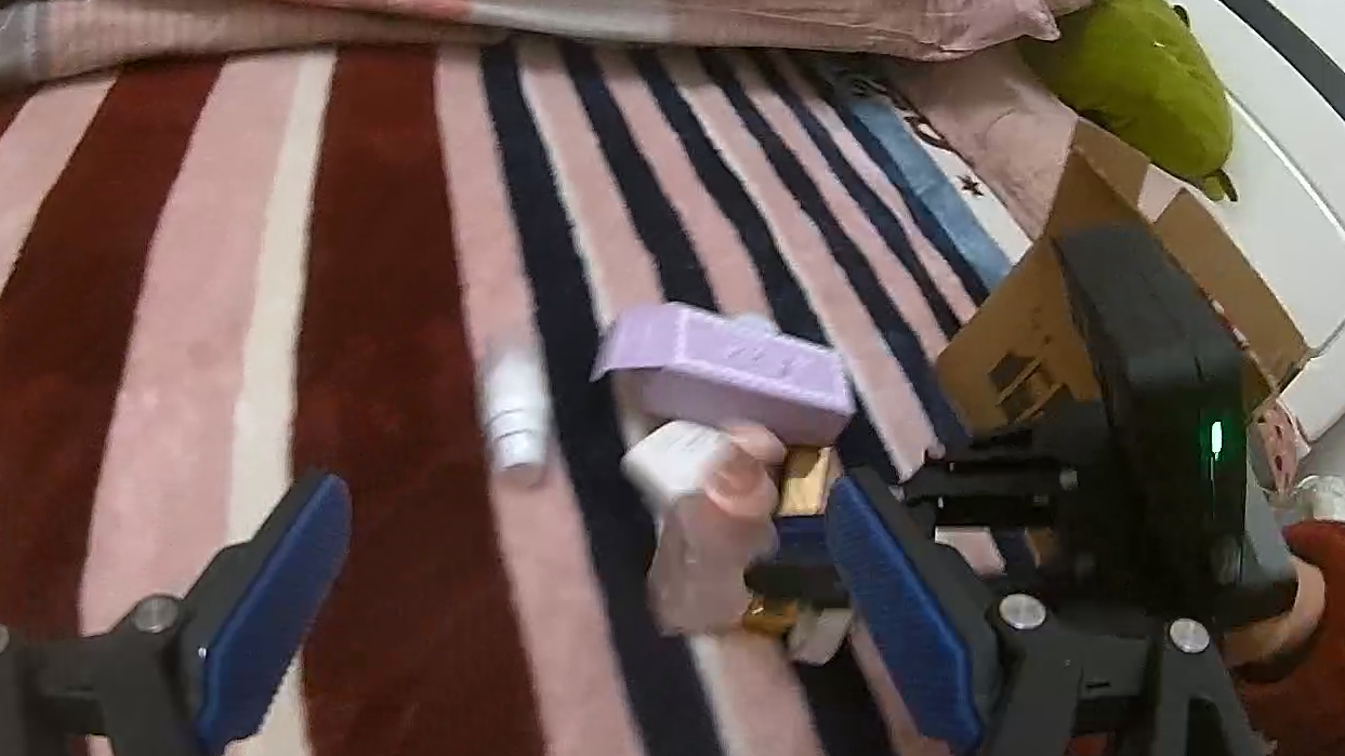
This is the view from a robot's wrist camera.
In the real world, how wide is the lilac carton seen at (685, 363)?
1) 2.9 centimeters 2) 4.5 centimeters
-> 2)
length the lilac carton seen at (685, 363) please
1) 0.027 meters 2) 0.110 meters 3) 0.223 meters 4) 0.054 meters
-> 2)
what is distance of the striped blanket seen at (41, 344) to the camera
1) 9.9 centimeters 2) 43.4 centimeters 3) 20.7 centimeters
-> 3)
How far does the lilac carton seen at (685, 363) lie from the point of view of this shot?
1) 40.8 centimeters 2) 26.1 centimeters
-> 2)
